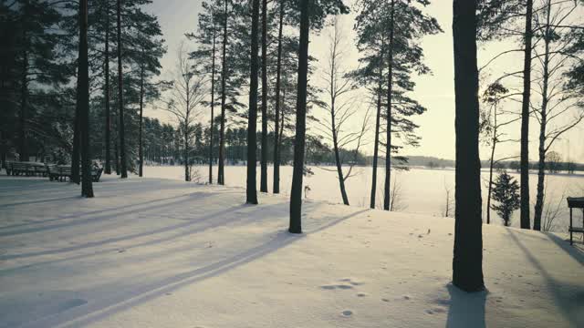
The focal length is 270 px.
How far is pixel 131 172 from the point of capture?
113 ft

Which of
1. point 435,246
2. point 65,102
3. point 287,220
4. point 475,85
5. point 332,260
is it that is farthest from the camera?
point 65,102

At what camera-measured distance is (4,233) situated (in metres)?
5.96

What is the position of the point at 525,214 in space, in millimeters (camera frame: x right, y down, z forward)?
(8861, 1925, 10359)

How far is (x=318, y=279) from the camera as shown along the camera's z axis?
4.56 m

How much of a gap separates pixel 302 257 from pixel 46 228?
20.3 feet

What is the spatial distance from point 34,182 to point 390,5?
18.2 metres

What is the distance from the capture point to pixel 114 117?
30.0 m

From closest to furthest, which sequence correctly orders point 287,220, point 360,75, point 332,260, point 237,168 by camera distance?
point 332,260, point 287,220, point 360,75, point 237,168

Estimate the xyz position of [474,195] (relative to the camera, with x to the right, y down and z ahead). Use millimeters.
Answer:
(3023, 520, 4504)

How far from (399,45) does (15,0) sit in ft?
48.3

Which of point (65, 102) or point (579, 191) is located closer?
point (65, 102)

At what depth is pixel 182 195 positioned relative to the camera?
12039 millimetres

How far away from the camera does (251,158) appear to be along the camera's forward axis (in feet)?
34.9

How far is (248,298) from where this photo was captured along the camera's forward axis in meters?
3.79

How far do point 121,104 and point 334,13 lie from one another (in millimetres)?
15155

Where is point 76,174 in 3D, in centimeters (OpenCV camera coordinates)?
(-1078, 52, 1361)

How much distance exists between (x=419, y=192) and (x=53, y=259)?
4301cm

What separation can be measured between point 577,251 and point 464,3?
6824mm

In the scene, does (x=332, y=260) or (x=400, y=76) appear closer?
(x=332, y=260)

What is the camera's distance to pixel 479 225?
14.9 ft

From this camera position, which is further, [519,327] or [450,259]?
[450,259]

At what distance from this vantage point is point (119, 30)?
16.9 meters
